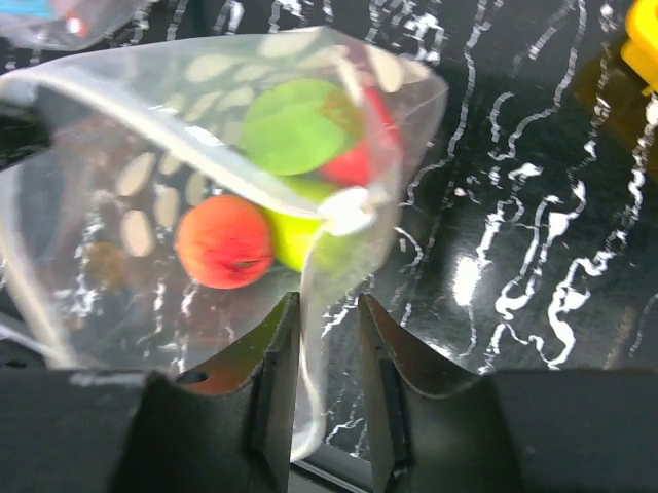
Prompt: Distance between end-effector fingertips and the red fruit seen at (x=224, y=249) in cm? No need to be exact. Digits only.
Response: 16

